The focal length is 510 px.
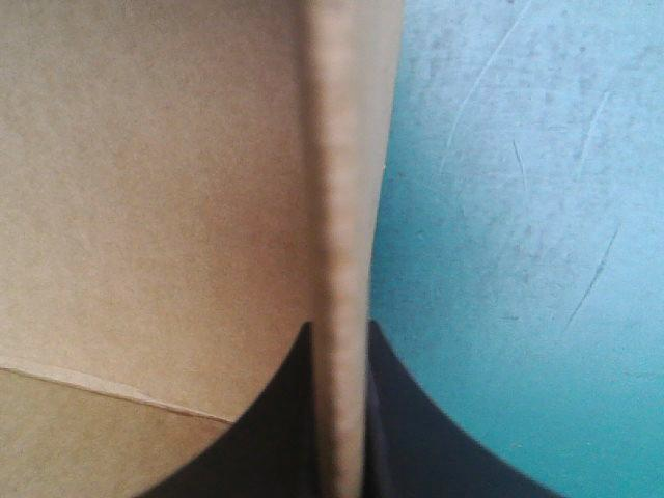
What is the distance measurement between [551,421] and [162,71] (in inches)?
7.81

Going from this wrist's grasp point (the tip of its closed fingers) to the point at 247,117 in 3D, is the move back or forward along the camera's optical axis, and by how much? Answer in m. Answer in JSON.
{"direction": "forward", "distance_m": 0.041}

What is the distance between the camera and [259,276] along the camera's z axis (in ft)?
0.583

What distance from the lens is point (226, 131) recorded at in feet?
0.543

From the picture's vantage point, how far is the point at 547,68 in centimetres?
19.0

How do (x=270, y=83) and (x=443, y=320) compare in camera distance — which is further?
(x=443, y=320)

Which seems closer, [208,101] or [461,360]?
[208,101]

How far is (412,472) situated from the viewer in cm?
6.4

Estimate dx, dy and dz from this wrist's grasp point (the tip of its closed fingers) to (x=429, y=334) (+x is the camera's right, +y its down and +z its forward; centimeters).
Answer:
(3.9, 1.3, 9.0)

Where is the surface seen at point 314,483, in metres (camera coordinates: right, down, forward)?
(-0.002, 0.031, 0.061)

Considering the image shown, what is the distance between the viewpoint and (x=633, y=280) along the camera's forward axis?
0.197 m

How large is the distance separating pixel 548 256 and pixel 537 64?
7.2 centimetres

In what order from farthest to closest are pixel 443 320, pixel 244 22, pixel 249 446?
pixel 443 320, pixel 244 22, pixel 249 446

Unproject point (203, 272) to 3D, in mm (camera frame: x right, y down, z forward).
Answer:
(-45, 17, 181)

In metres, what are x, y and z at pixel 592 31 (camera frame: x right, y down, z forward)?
(0.094, -0.069, 0.185)

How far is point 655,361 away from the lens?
201 mm

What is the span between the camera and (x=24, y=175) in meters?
0.182

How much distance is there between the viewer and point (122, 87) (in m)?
0.167

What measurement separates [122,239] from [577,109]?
0.562 ft

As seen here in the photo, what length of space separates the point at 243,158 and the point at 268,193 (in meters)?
0.014

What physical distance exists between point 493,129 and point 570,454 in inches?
5.37

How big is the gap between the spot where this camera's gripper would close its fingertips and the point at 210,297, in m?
0.075

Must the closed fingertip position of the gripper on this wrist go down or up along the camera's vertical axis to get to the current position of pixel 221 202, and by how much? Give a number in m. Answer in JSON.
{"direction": "up", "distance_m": 0.039}

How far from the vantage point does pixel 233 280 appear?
7.07 inches

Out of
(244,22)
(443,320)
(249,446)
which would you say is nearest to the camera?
(249,446)

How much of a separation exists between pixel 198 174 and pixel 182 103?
0.077 ft
